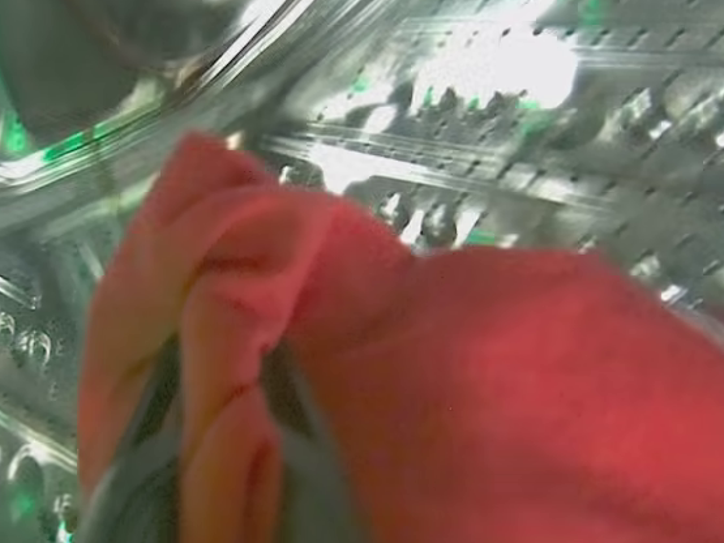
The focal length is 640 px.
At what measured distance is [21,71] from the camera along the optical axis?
0.839 feet

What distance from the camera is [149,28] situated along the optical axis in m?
0.273

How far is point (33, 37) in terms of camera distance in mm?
250

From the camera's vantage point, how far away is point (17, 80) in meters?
0.258

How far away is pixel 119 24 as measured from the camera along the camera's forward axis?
0.870 ft

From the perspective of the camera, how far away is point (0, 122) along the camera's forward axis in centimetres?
26.4

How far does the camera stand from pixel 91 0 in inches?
9.95
